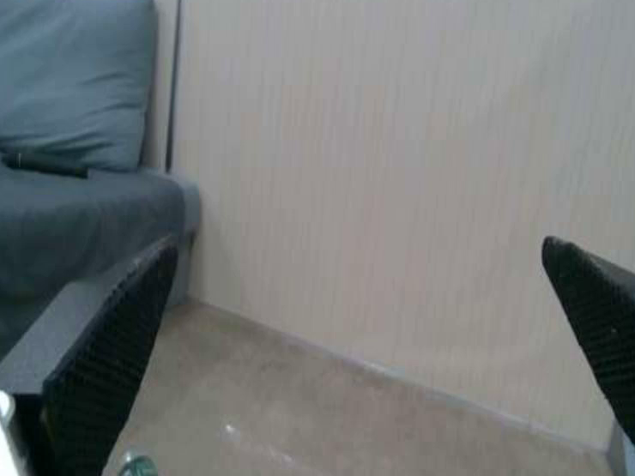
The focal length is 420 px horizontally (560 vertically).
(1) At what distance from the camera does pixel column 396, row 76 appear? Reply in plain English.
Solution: Somewhere near 41.2 in.
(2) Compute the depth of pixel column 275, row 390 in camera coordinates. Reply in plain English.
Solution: It's 39.0 in away.
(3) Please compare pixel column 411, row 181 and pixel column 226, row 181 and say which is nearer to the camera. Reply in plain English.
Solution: Pixel column 411, row 181 is closer.
